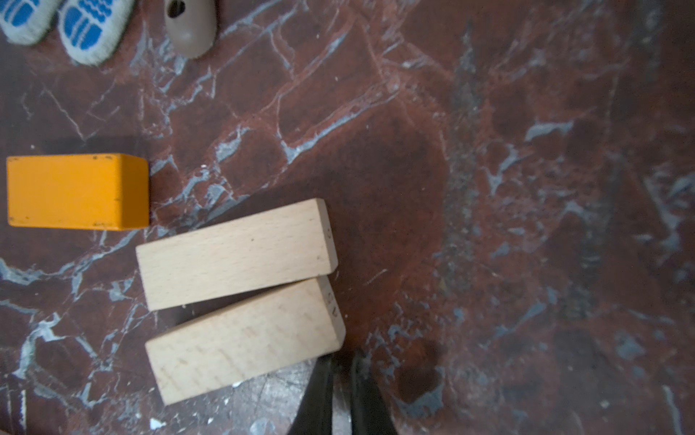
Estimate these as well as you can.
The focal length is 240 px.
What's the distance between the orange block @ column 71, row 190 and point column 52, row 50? 7.2 centimetres
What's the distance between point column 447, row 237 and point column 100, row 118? 16.1 centimetres
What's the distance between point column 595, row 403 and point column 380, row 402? 8.0 centimetres
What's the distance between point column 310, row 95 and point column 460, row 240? 7.8 centimetres
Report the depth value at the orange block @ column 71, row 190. 10.0 centimetres
